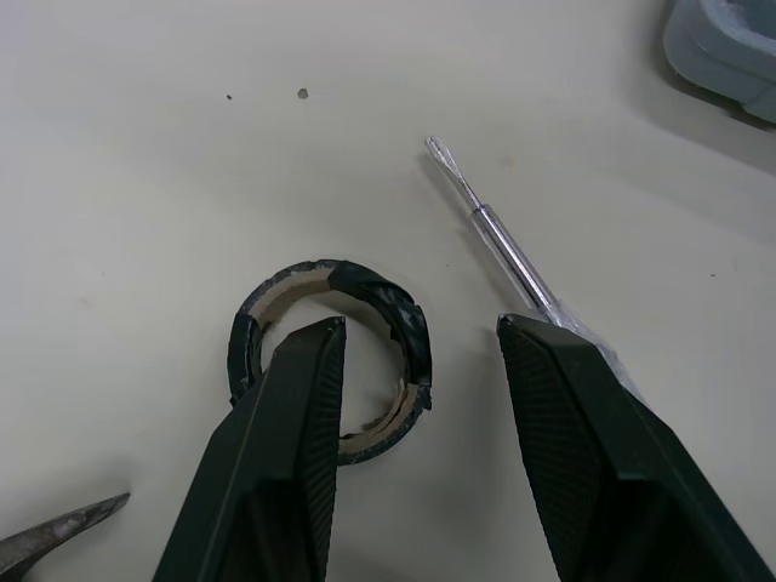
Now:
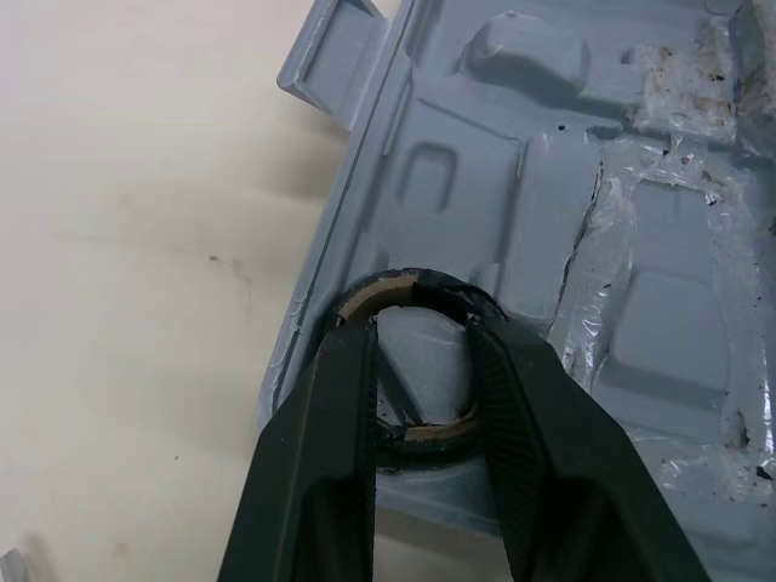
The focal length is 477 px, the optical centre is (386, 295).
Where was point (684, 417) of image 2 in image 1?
out of view
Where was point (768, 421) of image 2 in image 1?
out of view
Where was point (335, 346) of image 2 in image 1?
on the gripper
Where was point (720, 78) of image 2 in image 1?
out of view
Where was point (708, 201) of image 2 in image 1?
out of view
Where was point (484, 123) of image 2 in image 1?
out of view
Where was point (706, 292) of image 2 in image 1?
out of view
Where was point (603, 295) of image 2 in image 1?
out of view
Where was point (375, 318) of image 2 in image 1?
on the gripper
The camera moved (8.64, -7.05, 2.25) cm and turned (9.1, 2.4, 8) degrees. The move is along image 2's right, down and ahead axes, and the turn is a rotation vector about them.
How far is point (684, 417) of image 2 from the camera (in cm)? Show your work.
Match in image 1: out of view, so can't triangulate
Depth by eye ≈ 9.9 cm
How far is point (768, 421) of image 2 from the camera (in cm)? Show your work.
Match in image 1: out of view, so can't triangulate
Depth by eye ≈ 9.8 cm
